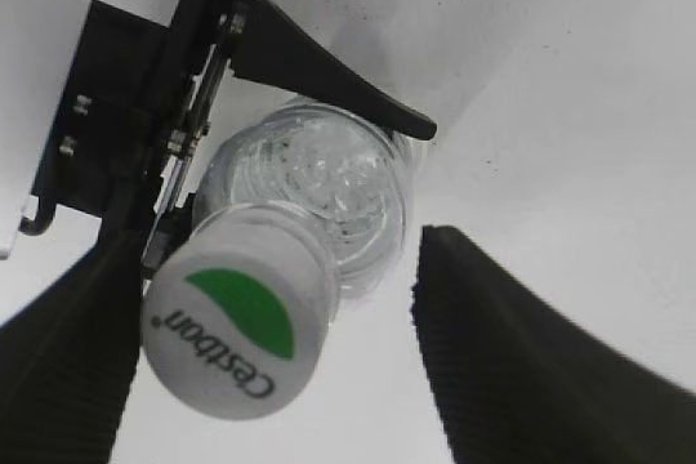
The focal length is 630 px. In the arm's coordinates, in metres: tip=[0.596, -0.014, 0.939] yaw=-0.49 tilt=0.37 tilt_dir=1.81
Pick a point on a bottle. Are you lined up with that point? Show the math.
Bottle: at (239, 344)
Spot straight below the gripper: (280, 276)
Gap right in the picture ≈ 0.000 m
Gap up in the picture ≈ -0.001 m
Picture right, in the arm's axes = (cos(yaw), sin(yaw)) = (cos(-0.49), sin(-0.49)) = (0.882, -0.471)
Picture up, in the arm's axes = (-sin(yaw), cos(yaw)) = (0.471, 0.882)
Move = gap right · picture right + gap up · picture up = 0.000 · (0.882, -0.471) + (-0.001) · (0.471, 0.882) = (0.000, -0.001) m
New position = tip + move = (0.596, -0.014) + (0.000, -0.001) = (0.596, -0.015) m
Length of the move = √(0.000² + (-0.001)²) = 0.001 m
Lined up (within 0.02 m)? 0.001 < 0.02, so yes
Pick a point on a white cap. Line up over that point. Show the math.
White cap: at (239, 308)
Spot straight below the gripper: (280, 276)
Gap right in the picture ≈ 0.000 m
Gap up in the picture ≈ 0.004 m
Picture right, in the arm's axes = (cos(yaw), sin(yaw)) = (cos(-0.49), sin(-0.49)) = (0.882, -0.471)
Picture up, in the arm's axes = (-sin(yaw), cos(yaw)) = (0.471, 0.882)
Move = gap right · picture right + gap up · picture up = 0.000 · (0.882, -0.471) + 0.004 · (0.471, 0.882) = (0.002, 0.004) m
New position = tip + move = (0.596, -0.014) + (0.002, 0.004) = (0.598, -0.010) m
Length of the move = √(0.002² + 0.004²) = 0.004 m
Lined up before moving (within 0.02 m)? 0.004 < 0.02, so yes
